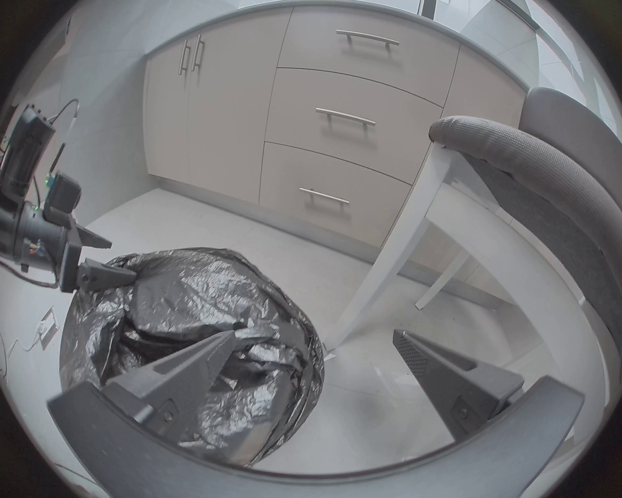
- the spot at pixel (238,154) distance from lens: 493 mm
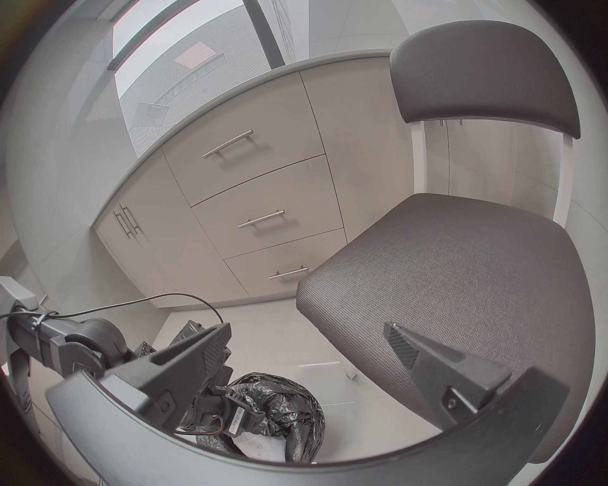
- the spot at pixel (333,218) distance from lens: 482 mm
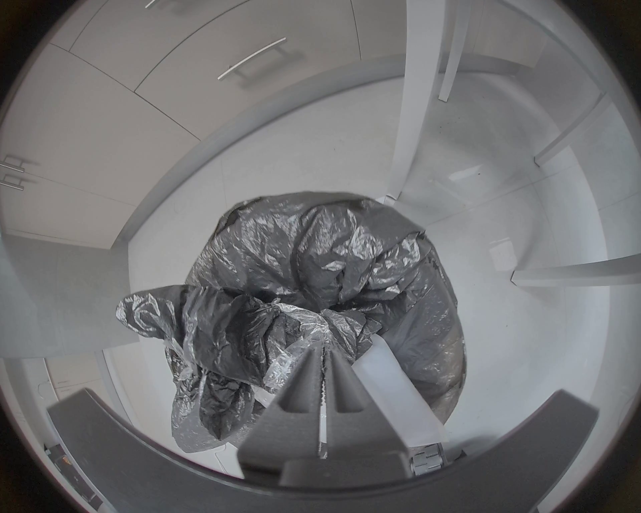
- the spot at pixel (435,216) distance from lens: 309 mm
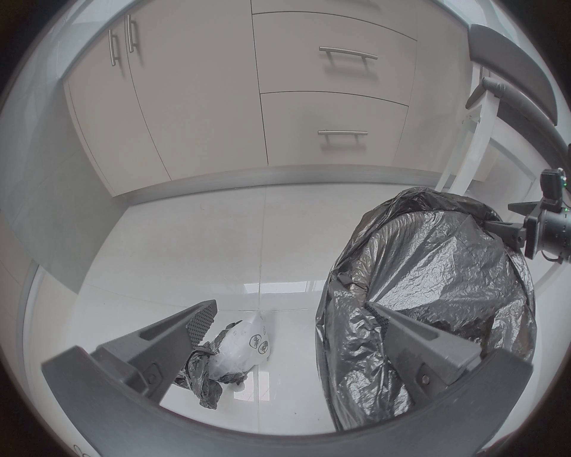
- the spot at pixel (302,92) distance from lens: 319 mm
